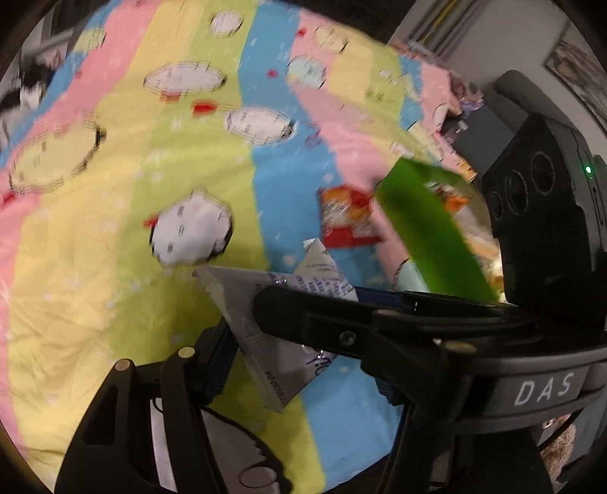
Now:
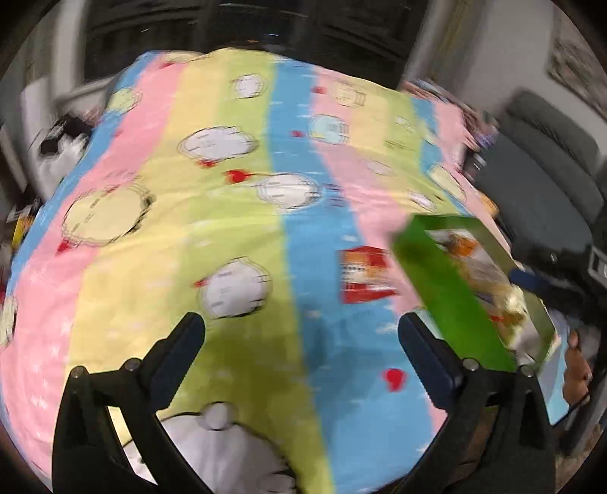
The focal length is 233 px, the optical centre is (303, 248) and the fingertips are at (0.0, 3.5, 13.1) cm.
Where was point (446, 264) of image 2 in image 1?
[441, 213]
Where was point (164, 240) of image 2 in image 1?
[112, 176]
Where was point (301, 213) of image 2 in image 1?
[274, 147]
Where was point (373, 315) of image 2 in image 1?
[357, 265]
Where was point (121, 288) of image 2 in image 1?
[61, 238]
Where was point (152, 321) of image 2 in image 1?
[93, 276]
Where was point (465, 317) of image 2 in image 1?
[459, 273]
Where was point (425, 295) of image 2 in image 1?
[410, 246]
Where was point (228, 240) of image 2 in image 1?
[186, 172]
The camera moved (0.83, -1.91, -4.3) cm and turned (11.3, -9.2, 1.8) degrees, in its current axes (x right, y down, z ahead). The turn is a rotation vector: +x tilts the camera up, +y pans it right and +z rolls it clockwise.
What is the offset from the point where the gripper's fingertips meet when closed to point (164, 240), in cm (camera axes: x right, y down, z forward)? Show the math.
In image 1: (112, 176)
Lens distortion: too large to triangulate
Depth ≈ 24.0 cm
Right of the camera ≈ -16.5 cm
Down from the camera ≈ -0.9 cm
From the fingertips = (right, down, depth) - fingertips = (-16.5, -0.9, 24.0) - (0.0, 3.5, 13.1) = (-16.5, -4.4, 10.9) cm
Between the fingers? no
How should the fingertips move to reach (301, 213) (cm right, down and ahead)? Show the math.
In image 1: (274, 147)
Lens distortion: too large to triangulate
Depth ≈ 33.2 cm
Right of the camera = (x - centre x) × depth / focal length = (301 - 303) × 33.2 / 233 = -0.3 cm
Down from the camera = (y - centre y) × depth / focal length = (213 - 248) × 33.2 / 233 = -5.0 cm
From the fingertips = (right, down, depth) - fingertips = (-0.3, -5.0, 33.2) - (0.0, 3.5, 13.1) = (-0.3, -8.5, 20.1) cm
Between the fingers? no
